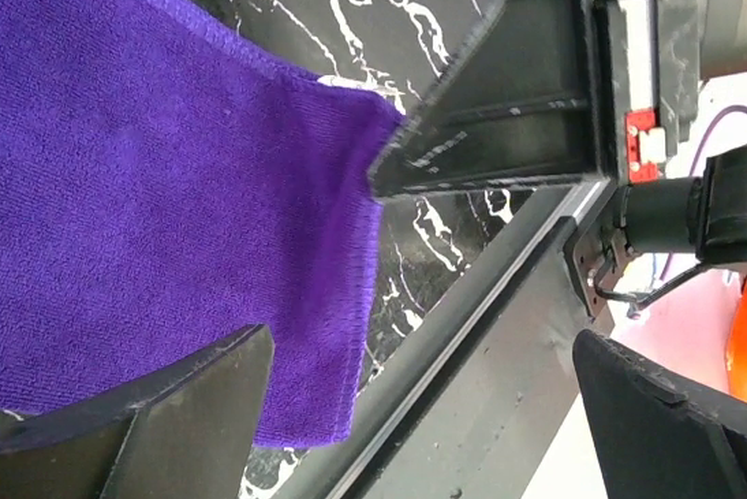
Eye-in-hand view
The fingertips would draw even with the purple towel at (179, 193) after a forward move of seven centimetres.
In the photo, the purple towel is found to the left of the gripper.
